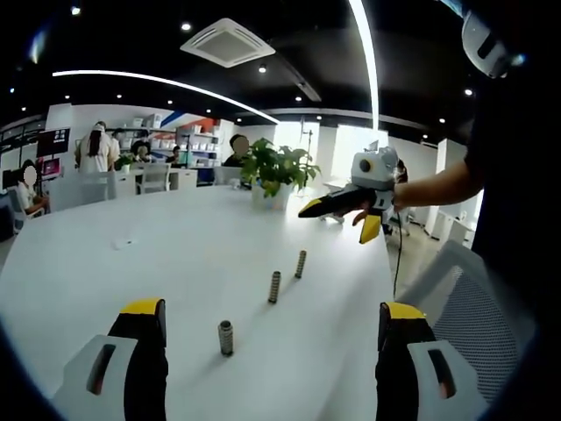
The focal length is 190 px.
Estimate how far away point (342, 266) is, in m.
0.420
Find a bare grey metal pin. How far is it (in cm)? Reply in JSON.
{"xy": [302, 253], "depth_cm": 34.5}
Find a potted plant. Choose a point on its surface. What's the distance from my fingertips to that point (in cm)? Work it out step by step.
Where the fingertips would meet: pixel (281, 305), depth ≈ 11.6 cm
Potted plant: pixel (273, 171), depth ≈ 81.1 cm
Ahead = object depth - fingertip depth = 81.1 - 11.6 = 69.5 cm
Right of the fingertips ≈ -1.4 cm
Down from the fingertips ≈ -26.8 cm
Distance = √(ahead² + right² + down²) = √(69.5² + (-1.4)² + (-26.8)²) = 74.5 cm
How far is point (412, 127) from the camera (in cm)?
361.0
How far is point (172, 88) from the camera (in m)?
3.433
